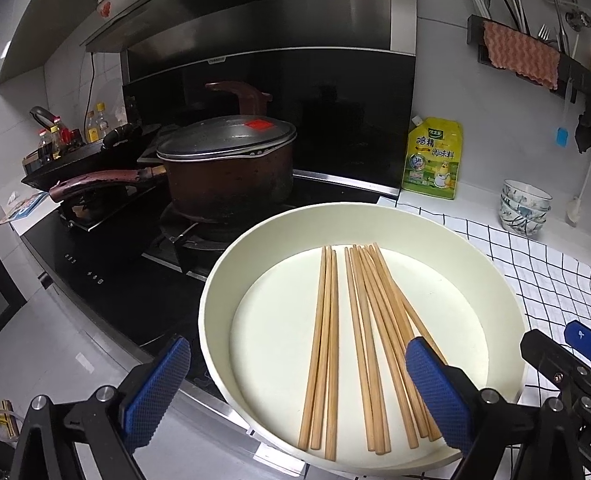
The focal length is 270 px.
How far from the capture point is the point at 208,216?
0.320 metres

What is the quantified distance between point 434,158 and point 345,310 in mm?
435

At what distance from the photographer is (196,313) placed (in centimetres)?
28.6

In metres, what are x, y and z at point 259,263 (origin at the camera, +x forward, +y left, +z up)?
(0.290, 0.039, -0.025)

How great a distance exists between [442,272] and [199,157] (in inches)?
12.23

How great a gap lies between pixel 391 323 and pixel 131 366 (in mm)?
270

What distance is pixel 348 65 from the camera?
435mm

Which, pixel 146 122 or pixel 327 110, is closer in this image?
pixel 327 110

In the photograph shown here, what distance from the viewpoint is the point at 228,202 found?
309mm

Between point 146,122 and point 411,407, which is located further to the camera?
point 146,122

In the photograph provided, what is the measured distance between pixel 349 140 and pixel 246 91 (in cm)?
26.0

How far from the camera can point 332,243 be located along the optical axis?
0.336m

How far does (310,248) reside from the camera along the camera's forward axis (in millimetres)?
330

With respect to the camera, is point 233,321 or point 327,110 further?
point 327,110

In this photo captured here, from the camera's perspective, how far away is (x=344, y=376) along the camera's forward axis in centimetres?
19.8

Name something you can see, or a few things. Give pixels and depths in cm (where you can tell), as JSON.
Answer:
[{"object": "black stove", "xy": [113, 266], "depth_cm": 35.5}, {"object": "wall rack", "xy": [584, 75]}, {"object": "round cream tray", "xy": [254, 248], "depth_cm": 27.9}, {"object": "dark lidded pot", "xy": [228, 165], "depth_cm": 28.2}]

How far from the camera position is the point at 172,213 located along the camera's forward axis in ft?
1.222

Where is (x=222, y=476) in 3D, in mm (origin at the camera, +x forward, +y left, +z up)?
(147, 60, -186)
